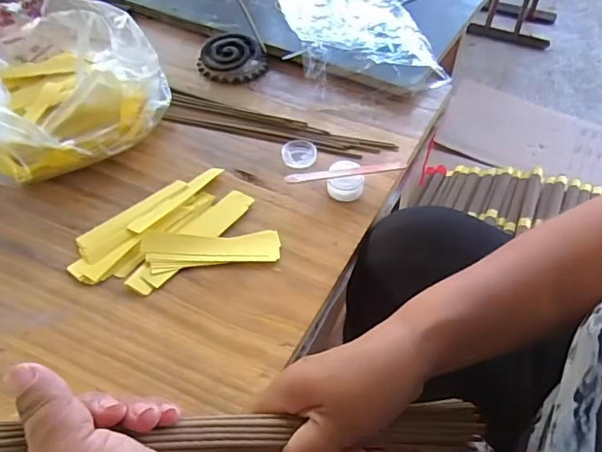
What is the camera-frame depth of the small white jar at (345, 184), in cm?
49.1
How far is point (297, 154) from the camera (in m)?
0.524
